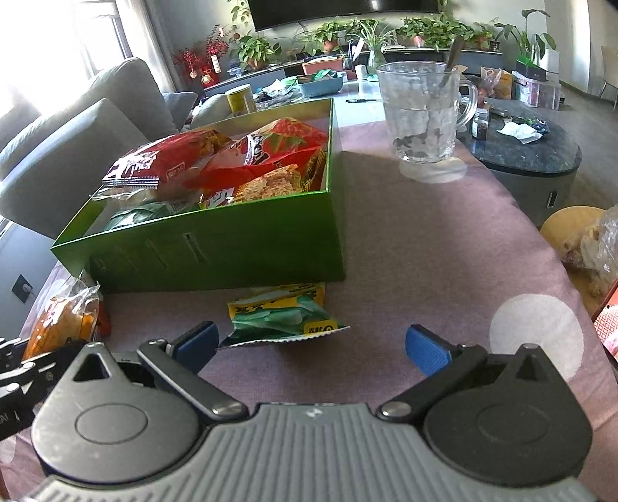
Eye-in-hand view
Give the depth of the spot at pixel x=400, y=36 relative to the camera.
It's 1744 mm away.
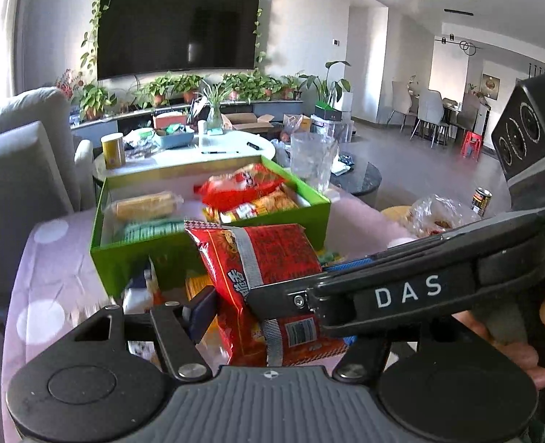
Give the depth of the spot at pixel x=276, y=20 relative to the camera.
It's 2364 mm away.
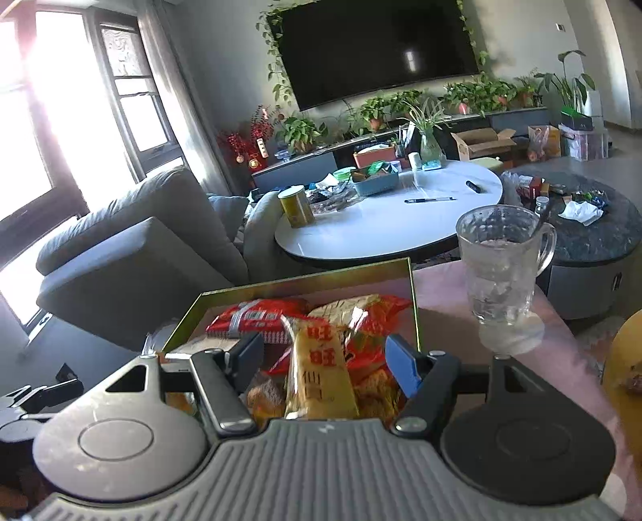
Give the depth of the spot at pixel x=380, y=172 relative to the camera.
It's 969 mm away.
